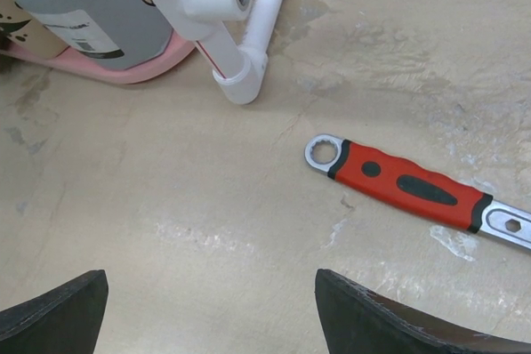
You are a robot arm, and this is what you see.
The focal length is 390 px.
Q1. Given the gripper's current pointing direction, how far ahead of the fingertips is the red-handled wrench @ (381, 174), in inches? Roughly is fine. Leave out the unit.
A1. 5

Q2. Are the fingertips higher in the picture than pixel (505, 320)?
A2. yes

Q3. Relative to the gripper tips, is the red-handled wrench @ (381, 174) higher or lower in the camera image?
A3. higher

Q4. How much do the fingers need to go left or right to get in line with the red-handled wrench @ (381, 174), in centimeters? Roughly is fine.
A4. 13 right

